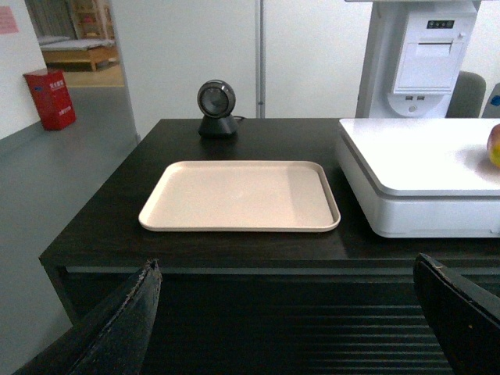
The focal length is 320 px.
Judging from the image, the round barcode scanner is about 13.2 centimeters long.
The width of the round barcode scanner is 7.7 centimeters.
